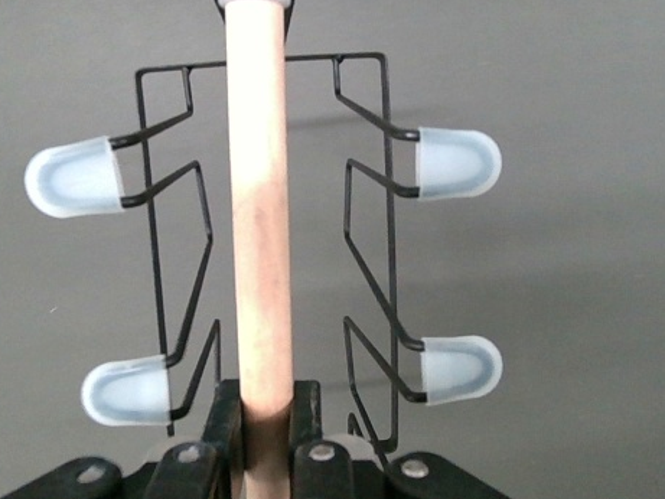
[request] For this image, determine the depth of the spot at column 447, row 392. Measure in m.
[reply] 0.174 m
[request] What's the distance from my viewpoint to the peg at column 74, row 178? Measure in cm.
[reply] 14.8 cm
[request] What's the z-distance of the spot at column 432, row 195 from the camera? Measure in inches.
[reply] 6.5 in
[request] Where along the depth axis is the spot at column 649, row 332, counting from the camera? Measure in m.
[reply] 0.532 m
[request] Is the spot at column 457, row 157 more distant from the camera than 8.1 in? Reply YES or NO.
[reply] NO
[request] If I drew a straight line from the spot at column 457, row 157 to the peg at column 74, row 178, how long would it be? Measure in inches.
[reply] 4.2 in
